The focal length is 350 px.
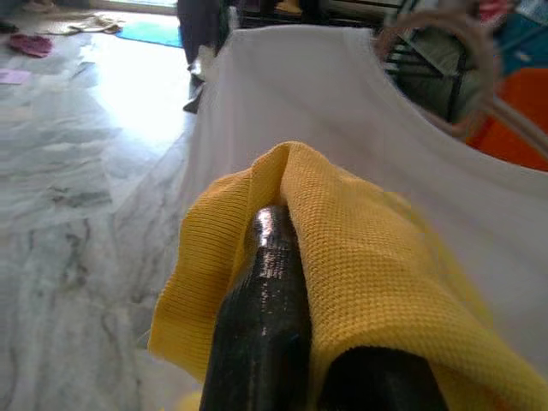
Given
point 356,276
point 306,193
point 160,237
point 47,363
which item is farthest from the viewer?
point 160,237

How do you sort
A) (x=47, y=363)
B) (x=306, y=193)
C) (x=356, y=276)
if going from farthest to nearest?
(x=47, y=363), (x=306, y=193), (x=356, y=276)

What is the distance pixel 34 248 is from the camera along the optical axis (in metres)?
0.936

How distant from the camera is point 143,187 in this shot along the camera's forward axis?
45.46 inches

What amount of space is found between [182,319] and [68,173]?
126.1 cm

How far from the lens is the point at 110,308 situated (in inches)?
33.43

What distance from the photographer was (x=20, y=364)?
2.421 ft

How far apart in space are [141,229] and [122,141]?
0.455 meters

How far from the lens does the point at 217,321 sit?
0.064 m

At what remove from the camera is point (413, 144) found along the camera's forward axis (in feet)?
0.770

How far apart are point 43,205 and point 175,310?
45.73 inches

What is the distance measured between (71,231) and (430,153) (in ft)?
3.371

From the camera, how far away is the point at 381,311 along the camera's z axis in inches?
2.12

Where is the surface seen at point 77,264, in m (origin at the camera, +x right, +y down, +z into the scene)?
(-0.527, 0.157, 0.919)

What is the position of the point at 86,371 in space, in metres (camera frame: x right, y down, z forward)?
(-0.406, 0.356, 0.744)

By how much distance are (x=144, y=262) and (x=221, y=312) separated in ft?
3.157

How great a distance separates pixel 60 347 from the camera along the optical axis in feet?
2.535

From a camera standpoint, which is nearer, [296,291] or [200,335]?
[296,291]

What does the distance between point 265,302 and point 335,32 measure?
0.240m

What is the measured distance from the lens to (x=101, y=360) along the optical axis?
0.763m

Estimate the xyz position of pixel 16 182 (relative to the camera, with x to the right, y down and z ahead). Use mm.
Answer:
(-817, -68, 1094)

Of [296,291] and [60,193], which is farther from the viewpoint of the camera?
[60,193]

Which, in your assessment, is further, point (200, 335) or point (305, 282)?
point (200, 335)
